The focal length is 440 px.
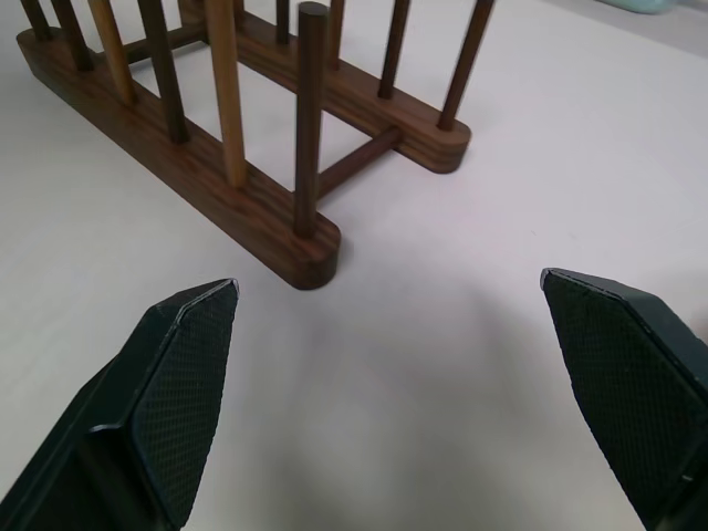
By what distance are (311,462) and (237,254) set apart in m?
0.083

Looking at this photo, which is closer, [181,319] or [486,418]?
[181,319]

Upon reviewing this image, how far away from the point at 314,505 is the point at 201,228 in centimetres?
11.2

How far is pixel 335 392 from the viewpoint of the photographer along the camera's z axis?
0.444 feet

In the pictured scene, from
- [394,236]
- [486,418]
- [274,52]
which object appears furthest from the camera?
[274,52]

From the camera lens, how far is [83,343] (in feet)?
0.453

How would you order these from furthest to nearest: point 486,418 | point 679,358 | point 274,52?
1. point 274,52
2. point 486,418
3. point 679,358

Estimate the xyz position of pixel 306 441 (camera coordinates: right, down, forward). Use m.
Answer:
(-0.012, 0.050, 0.124)

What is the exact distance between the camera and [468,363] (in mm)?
145

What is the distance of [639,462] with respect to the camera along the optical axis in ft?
0.225

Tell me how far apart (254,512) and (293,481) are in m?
0.012

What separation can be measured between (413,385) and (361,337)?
24 mm

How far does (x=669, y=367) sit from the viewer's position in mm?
63

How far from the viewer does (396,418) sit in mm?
132

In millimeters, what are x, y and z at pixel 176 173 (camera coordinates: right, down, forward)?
(-71, -38, 180)

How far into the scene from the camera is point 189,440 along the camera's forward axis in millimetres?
73

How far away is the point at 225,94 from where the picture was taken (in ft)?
0.461

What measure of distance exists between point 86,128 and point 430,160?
168 mm

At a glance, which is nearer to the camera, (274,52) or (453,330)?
(453,330)

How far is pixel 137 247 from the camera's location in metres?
0.167

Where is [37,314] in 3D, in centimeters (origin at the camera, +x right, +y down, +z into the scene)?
(-10.3, 1.6, 14.3)

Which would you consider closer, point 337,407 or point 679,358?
point 679,358

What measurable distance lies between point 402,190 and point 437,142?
29mm
